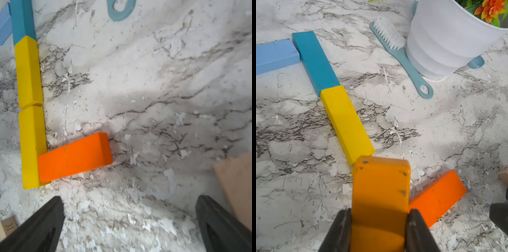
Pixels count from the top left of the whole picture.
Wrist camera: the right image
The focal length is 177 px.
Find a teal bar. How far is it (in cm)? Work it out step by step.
Location: (315, 63)
Opposite edges: (303, 66), (325, 55)
Apparent size = sqrt((325 - 303)**2 + (66 - 55)**2) = 25 px
Actual size ~ 3.1 cm
Depth = focal length * actual size / apparent size = 177 * 3.1 / 25 = 21.9 cm
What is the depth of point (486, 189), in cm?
24.8
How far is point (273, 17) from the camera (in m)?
0.254
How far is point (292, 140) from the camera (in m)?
0.192
